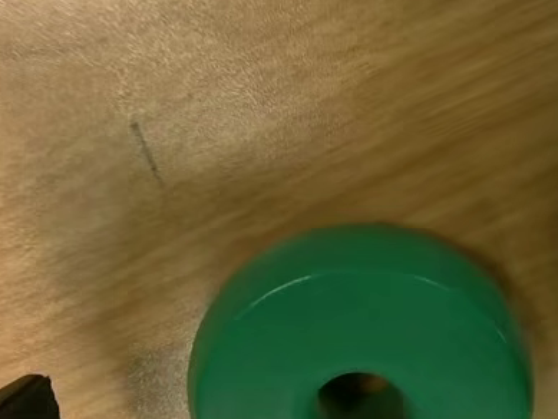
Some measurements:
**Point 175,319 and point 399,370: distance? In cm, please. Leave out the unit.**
4.5

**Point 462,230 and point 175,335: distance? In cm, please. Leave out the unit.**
5.8

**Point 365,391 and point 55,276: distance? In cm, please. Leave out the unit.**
6.2

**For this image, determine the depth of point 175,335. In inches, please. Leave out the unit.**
4.3

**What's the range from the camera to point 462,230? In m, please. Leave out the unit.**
0.098

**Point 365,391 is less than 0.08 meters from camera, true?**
No

